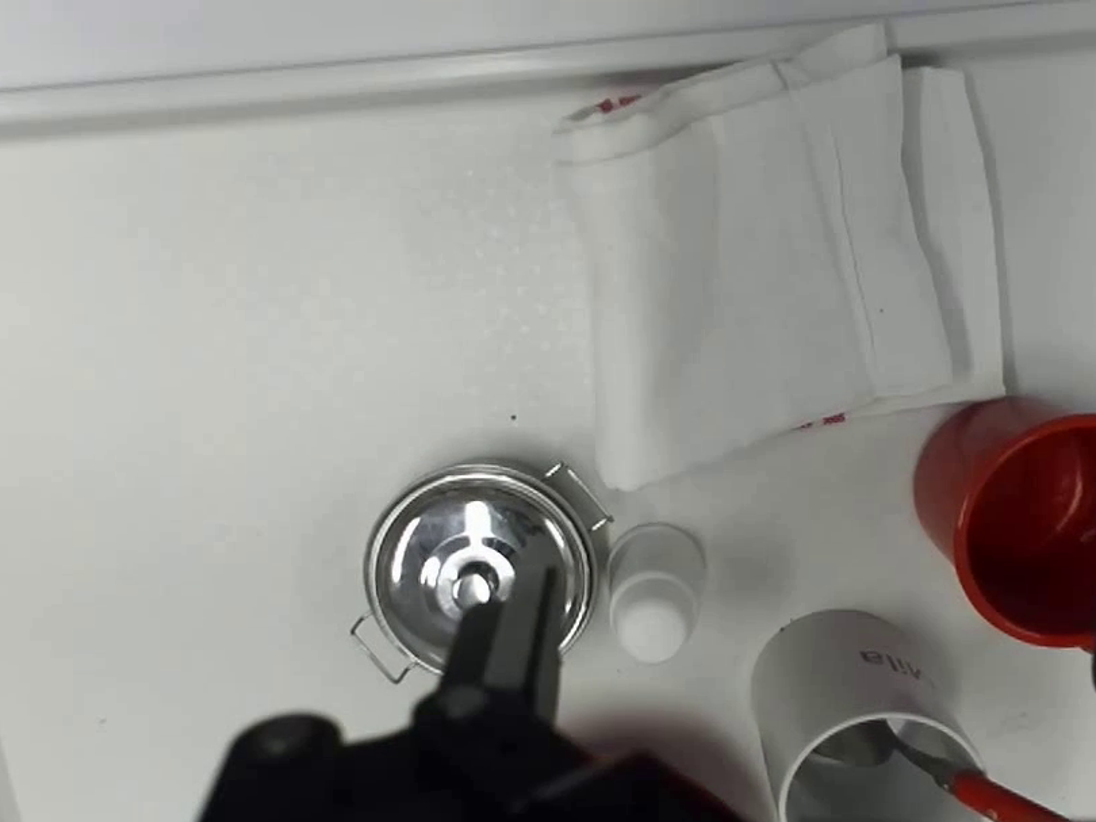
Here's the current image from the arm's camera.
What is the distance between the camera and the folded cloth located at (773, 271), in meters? It's roughly 0.396 meters from the lens.
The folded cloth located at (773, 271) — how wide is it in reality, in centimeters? roughly 17.0 centimeters
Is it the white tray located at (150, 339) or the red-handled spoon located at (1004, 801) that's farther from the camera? The white tray is further.
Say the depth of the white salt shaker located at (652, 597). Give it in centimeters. I'd estimate 39.6 centimeters.
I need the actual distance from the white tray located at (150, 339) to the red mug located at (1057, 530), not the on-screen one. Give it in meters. Somewhere around 0.410 meters.
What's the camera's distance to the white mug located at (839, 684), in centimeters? I'd estimate 40.2 centimeters.
